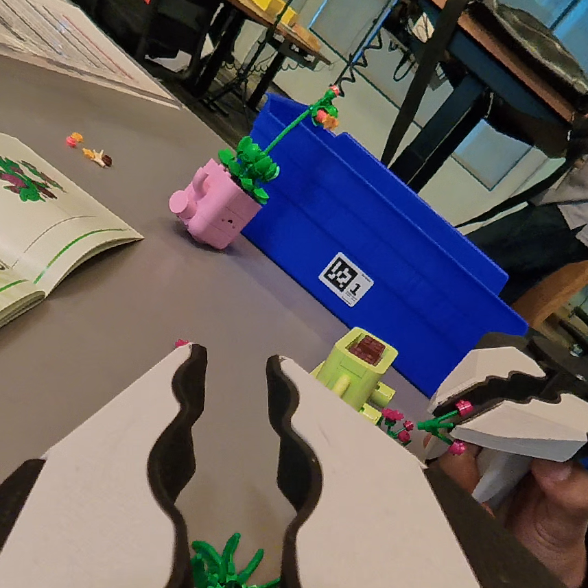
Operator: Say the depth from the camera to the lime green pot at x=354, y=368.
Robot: ~13.3 inches
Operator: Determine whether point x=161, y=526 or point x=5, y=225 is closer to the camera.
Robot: point x=161, y=526
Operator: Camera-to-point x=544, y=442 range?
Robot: ~8.8 inches
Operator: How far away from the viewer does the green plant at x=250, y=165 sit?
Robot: ~16.5 inches
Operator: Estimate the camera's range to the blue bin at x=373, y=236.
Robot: ~19.0 inches
